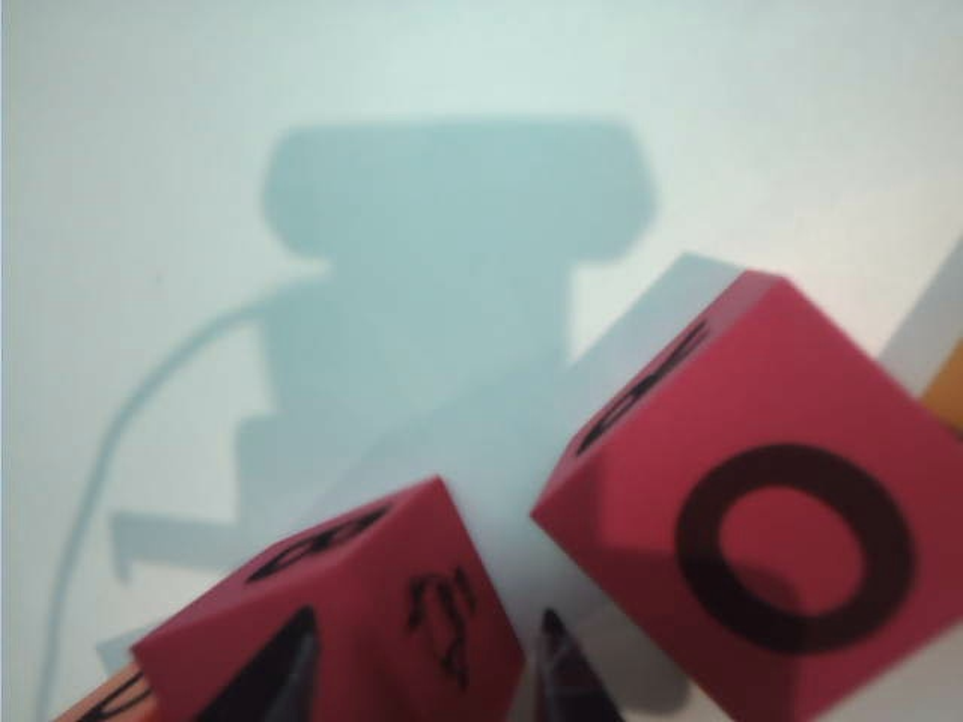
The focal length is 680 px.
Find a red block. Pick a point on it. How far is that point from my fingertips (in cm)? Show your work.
Where the fingertips would meet: at (427, 636), depth ≈ 9.5 cm
Red block: at (760, 497), depth ≈ 9.6 cm
Ahead = object depth − fingertip depth = 9.6 − 9.5 = 0.1 cm
Right of the fingertips ≈ 4.6 cm
Down from the fingertips ≈ -1.9 cm
Total distance = √(ahead² + right² + down²) = √(0.1² + 4.6² + (-1.9)²) = 5.0 cm
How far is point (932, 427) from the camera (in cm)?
8.9
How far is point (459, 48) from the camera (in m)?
0.15
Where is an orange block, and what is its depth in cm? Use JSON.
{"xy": [122, 700], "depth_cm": 15.5}
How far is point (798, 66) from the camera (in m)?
0.13
